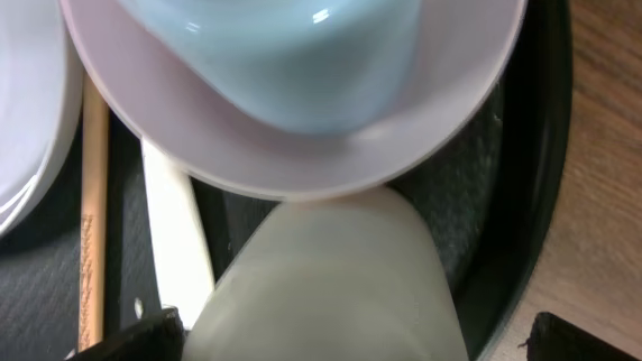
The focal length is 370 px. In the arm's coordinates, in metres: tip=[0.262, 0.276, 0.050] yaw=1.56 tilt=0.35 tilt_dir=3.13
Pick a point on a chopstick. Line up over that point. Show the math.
Chopstick: at (95, 113)
Going straight down, the gripper lands at: (355, 329)
Gap right in the image ~ -0.101 m
Gap up in the image ~ 0.062 m
Image right, in the arm's axes = (cos(yaw), sin(yaw)) = (cos(1.56), sin(1.56)) = (0.011, 1.000)
Image up, in the arm's axes = (-sin(yaw), cos(yaw)) = (-1.000, 0.011)
Move = gap right * image right + gap up * image up = -0.101 * (0.011, 1.000) + 0.062 * (-1.000, 0.011) = (-0.063, -0.100) m
New position = tip + move = (0.262, 0.276) + (-0.063, -0.100) = (0.199, 0.176) m
Length of the move = sqrt((-0.063)**2 + (-0.100)**2) = 0.118 m
Lined up before moving (within 0.02 m)? 0.118 >= 0.02, so no
